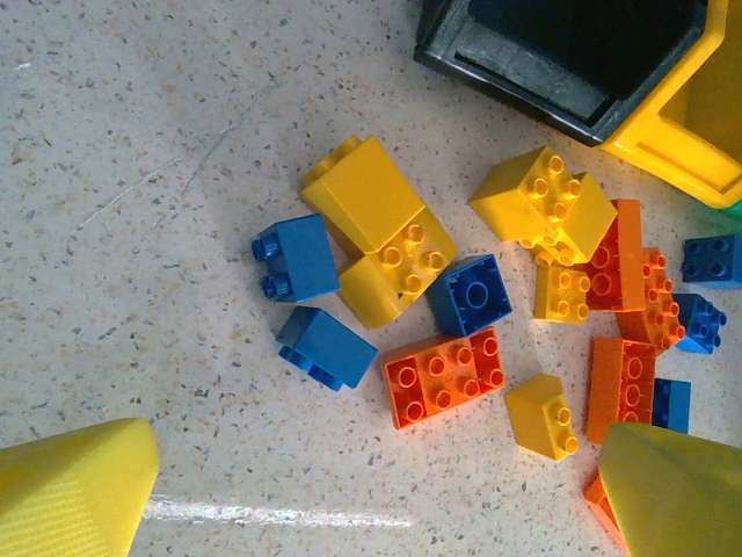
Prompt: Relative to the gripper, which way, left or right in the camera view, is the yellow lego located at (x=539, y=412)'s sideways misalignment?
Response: right

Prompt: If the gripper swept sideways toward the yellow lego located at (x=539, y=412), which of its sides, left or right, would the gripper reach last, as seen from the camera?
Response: right

